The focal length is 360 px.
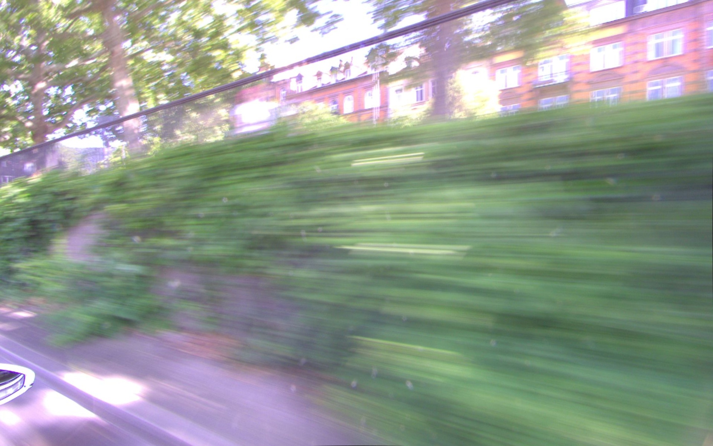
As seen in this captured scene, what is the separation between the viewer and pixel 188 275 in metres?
4.52

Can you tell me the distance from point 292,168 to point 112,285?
293 cm

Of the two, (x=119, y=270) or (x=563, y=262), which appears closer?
(x=563, y=262)

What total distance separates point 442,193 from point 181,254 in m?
2.75

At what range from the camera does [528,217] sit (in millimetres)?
1776

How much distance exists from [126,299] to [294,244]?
9.63 feet

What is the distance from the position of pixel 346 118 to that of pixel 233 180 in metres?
1.44

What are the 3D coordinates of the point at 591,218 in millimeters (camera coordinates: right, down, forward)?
(1370, -61, 2130)

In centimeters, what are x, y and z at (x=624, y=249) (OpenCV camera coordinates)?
(135, 9, 183)

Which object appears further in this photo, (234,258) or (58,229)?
(58,229)

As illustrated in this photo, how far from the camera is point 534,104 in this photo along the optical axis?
203 cm

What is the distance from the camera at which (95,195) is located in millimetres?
4487

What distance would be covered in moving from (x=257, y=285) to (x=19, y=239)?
18.8 ft

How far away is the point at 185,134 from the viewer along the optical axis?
4732mm

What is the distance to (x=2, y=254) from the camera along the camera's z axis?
263 inches

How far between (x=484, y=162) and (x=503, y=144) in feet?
0.53

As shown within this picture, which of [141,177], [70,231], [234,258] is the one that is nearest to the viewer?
[234,258]

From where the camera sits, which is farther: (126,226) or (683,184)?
(126,226)

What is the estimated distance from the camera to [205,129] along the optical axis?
12.9ft

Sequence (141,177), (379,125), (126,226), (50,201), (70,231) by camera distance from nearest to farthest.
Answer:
(379,125) < (141,177) < (126,226) < (50,201) < (70,231)

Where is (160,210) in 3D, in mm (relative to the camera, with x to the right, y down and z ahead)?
(-2110, -200, 3929)

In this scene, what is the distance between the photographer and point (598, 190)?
1944 millimetres

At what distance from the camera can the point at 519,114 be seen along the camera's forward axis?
8.68 feet
